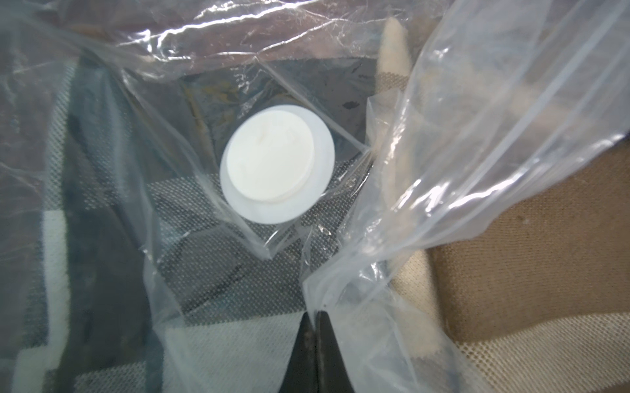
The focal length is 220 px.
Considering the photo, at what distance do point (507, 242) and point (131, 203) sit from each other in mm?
193

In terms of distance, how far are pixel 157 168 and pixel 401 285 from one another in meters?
0.138

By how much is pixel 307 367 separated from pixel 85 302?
11.5 centimetres

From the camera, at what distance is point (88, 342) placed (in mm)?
104

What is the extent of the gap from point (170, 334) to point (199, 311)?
0.053 ft

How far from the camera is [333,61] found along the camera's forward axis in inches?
5.41

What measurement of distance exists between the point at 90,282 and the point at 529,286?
0.219 meters

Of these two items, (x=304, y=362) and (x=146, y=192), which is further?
(x=146, y=192)

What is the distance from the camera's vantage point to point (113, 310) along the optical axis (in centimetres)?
10.7

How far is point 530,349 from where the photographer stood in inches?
4.12

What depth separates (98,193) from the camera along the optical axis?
4.33 inches

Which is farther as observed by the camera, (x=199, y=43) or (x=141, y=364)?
(x=199, y=43)

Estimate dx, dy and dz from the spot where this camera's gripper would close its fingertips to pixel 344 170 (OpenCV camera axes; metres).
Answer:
(0.016, -0.063, 0.020)

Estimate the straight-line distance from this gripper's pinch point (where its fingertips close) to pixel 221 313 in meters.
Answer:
0.055

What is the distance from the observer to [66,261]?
0.106 meters

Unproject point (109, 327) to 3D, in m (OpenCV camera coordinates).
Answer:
(-0.099, 0.060, 0.106)

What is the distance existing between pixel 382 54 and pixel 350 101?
37 mm

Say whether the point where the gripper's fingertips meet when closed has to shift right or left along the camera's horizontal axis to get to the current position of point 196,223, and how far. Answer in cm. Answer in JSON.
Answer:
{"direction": "left", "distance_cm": 6.0}

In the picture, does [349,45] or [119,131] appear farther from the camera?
[349,45]

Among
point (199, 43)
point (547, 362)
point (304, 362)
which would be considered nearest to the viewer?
point (304, 362)

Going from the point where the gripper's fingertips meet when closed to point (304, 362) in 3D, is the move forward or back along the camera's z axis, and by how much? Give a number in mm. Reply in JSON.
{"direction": "back", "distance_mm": 28}

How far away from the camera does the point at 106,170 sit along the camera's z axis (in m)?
0.110

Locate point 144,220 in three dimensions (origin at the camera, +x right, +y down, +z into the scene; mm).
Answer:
(-84, 12, 108)

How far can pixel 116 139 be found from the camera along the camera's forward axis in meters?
0.113

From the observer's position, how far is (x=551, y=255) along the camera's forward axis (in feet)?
0.388

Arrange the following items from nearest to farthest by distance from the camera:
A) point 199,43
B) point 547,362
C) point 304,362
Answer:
point 304,362
point 547,362
point 199,43

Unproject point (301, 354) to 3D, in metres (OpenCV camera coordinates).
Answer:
(-0.004, 0.048, 0.070)
